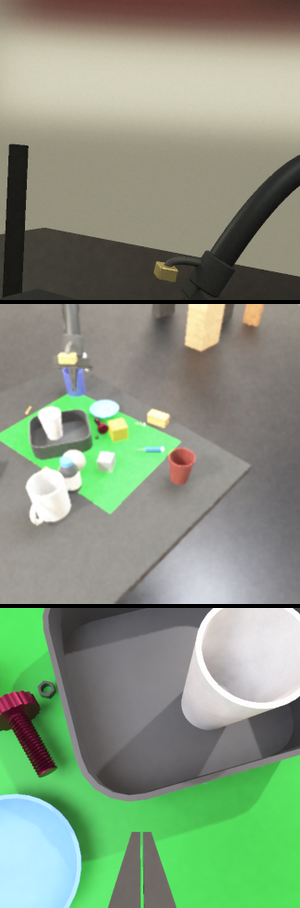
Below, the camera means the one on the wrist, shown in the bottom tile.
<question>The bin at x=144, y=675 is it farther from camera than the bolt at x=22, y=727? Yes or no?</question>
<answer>Yes</answer>
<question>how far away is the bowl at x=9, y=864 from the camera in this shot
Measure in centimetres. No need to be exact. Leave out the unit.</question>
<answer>20</answer>
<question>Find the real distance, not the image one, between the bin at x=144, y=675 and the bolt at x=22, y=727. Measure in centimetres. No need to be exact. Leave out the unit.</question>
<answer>11</answer>
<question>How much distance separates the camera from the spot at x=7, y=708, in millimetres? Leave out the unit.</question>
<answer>182</answer>
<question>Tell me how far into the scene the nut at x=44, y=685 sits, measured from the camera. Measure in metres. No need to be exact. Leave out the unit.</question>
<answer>0.22</answer>
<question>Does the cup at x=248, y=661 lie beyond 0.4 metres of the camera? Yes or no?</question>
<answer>No</answer>
